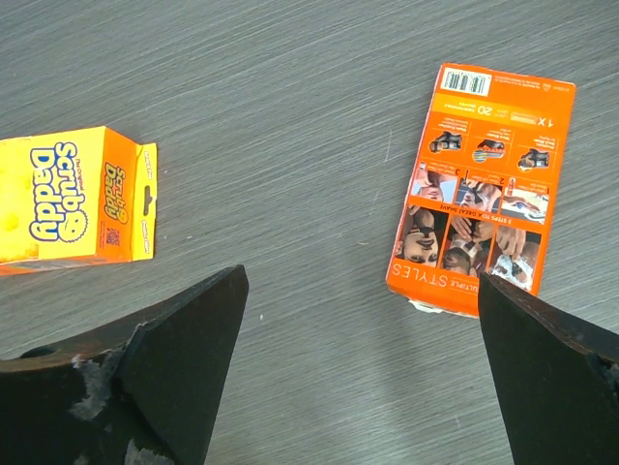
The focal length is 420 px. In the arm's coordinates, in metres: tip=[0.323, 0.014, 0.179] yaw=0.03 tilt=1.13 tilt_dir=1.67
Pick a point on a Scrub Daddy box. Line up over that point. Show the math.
Scrub Daddy box: pixel (56, 191)
Going straight down, the gripper lands at: (399, 311)
Offset right in the picture: about -0.257 m
Offset up in the picture: about 0.089 m
Picture right, in the arm's axes = (cos(yaw), sin(yaw)) = (cos(0.03), sin(0.03)) = (1.000, 0.030)
Picture up, in the arm's axes = (-sin(yaw), cos(yaw)) = (-0.030, 1.000)
Move = offset right * picture right + offset up * picture up = -0.257 * (1.000, 0.030) + 0.089 * (-0.030, 1.000) = (-0.260, 0.081) m
New position = tip + move = (0.323, 0.014) + (-0.260, 0.081) = (0.063, 0.095) m
Length of the move = sqrt((-0.260)^2 + 0.081^2) = 0.272 m
Lined up before the move (within 0.02 m)? 0.272 >= 0.02, so no
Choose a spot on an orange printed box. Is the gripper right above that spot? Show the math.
Orange printed box: pixel (481, 198)
Going straight down, the gripper lands at: (399, 311)
Offset right in the picture: about 0.061 m
Offset up in the picture: about 0.077 m
Picture right, in the arm's axes = (cos(yaw), sin(yaw)) = (cos(0.03), sin(0.03)) = (1.000, 0.030)
Picture up, in the arm's axes = (-sin(yaw), cos(yaw)) = (-0.030, 1.000)
Move = offset right * picture right + offset up * picture up = 0.061 * (1.000, 0.030) + 0.077 * (-0.030, 1.000) = (0.059, 0.079) m
New position = tip + move = (0.323, 0.014) + (0.059, 0.079) = (0.382, 0.093) m
Length of the move = sqrt(0.059^2 + 0.079^2) = 0.099 m
Lined up (within 0.02 m)? 0.099 >= 0.02, so no
